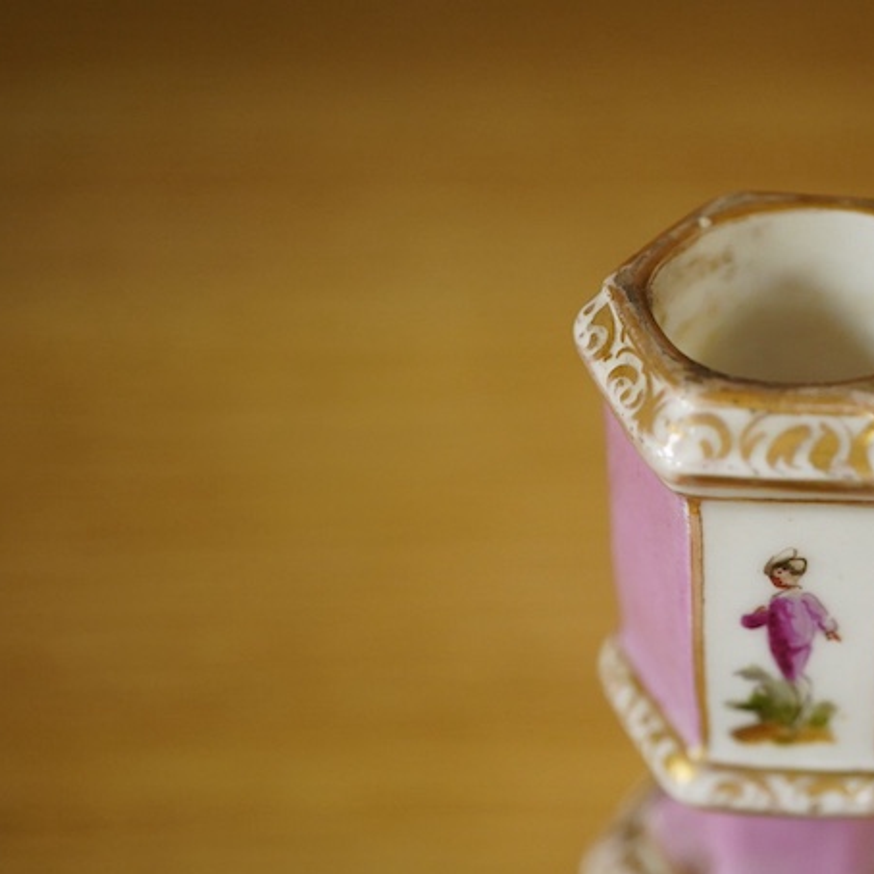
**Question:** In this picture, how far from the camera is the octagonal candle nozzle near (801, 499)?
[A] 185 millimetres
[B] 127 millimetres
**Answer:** A

